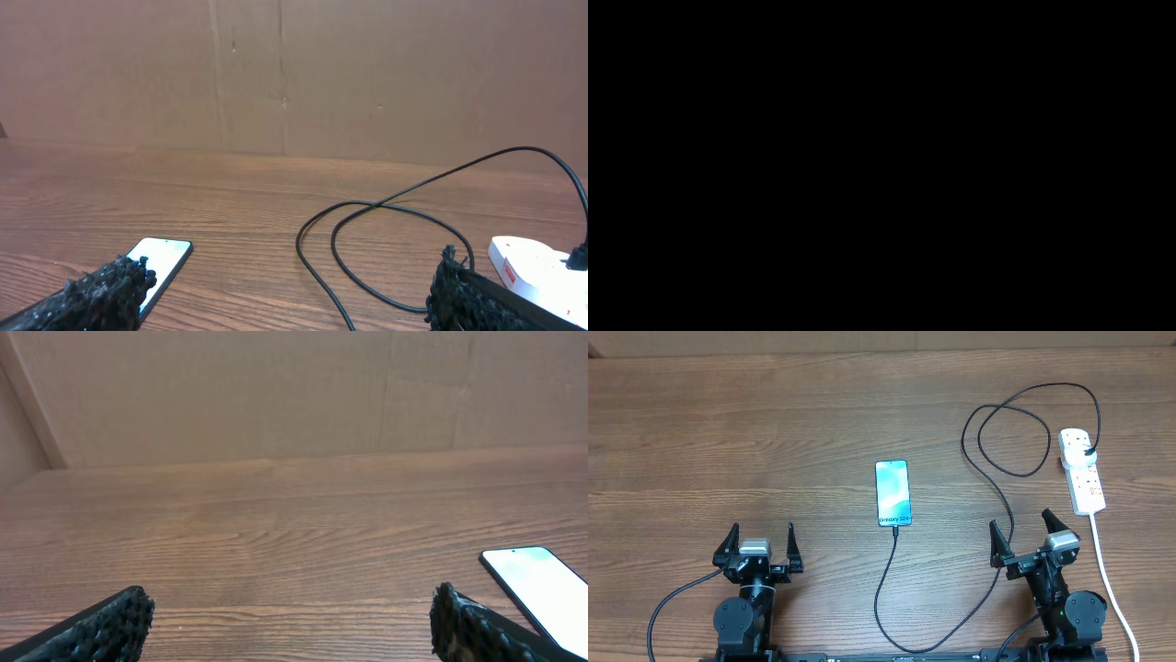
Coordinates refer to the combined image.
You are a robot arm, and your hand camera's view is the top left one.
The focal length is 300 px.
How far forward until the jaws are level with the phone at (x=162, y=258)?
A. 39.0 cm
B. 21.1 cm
B
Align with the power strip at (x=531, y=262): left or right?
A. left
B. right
B
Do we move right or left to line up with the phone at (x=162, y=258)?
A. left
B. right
A
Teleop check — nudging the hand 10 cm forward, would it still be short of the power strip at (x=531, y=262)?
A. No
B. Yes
B
